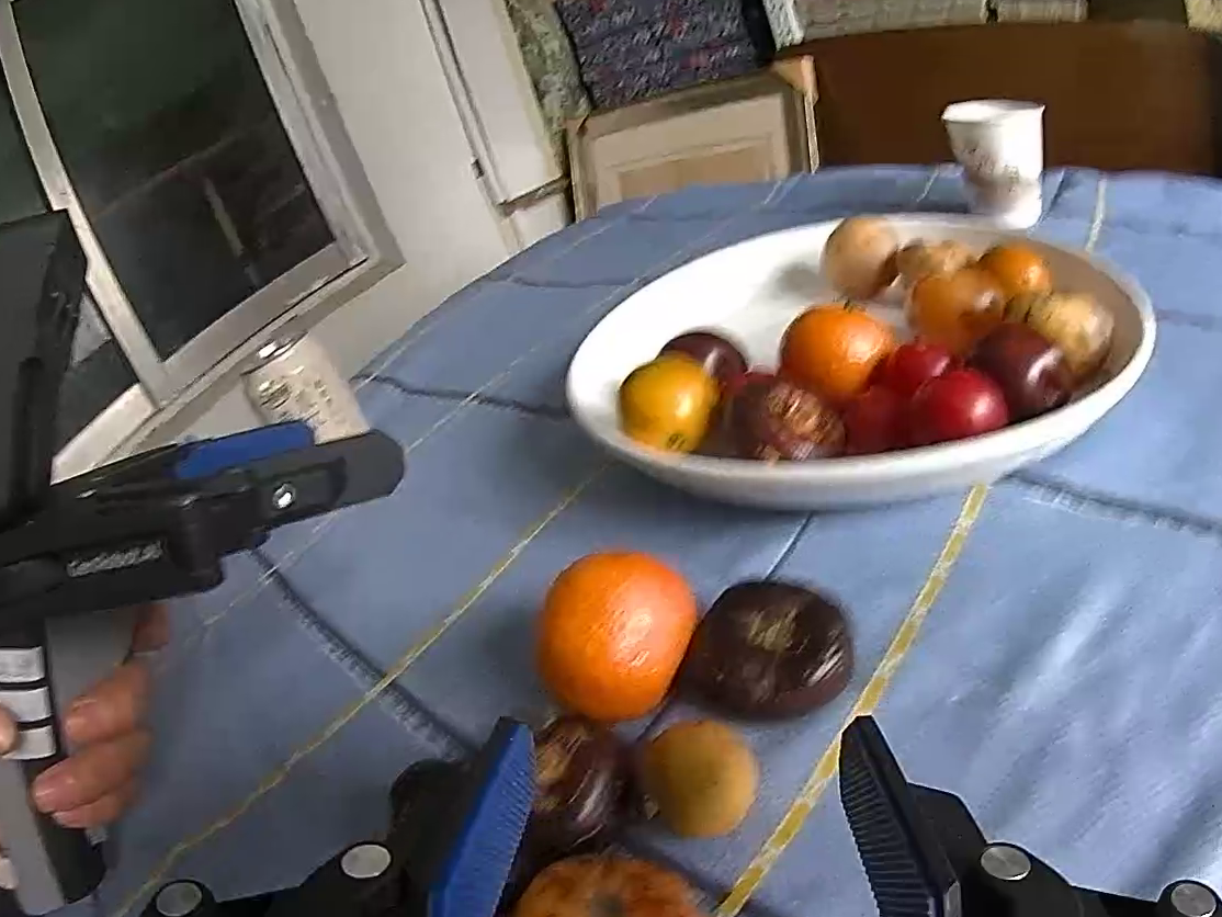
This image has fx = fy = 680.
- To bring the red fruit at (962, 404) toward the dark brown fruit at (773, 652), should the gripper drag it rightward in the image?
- No.
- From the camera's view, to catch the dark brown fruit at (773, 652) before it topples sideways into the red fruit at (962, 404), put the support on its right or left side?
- Right.
